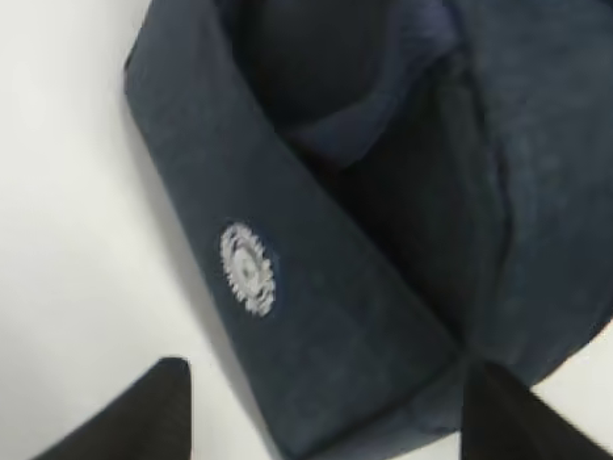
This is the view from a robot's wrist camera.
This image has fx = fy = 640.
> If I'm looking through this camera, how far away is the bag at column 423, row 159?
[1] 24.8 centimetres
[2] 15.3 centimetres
[2]
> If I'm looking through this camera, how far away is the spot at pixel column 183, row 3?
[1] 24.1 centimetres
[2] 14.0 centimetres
[1]
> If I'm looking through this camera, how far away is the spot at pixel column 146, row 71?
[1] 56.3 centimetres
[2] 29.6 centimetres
[2]
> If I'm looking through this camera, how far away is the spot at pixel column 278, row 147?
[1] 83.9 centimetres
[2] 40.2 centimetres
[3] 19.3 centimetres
[3]
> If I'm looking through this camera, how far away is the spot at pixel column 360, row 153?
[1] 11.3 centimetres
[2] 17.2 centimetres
[2]
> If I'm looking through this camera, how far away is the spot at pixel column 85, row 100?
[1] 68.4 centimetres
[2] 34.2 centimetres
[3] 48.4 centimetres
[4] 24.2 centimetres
[2]
